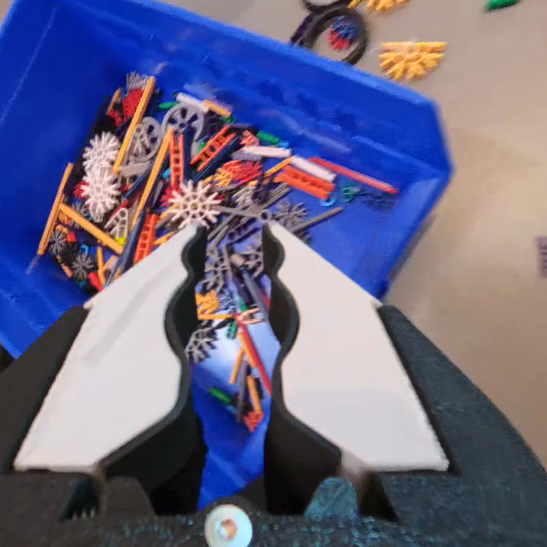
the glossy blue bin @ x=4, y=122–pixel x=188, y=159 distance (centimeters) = 14.0
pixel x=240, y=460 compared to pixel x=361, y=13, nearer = pixel x=240, y=460
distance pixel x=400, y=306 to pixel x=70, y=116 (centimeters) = 29.7
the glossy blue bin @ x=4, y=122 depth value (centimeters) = 28.4
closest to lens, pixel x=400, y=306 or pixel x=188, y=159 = pixel x=400, y=306
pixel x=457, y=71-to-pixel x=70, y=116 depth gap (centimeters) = 5.7
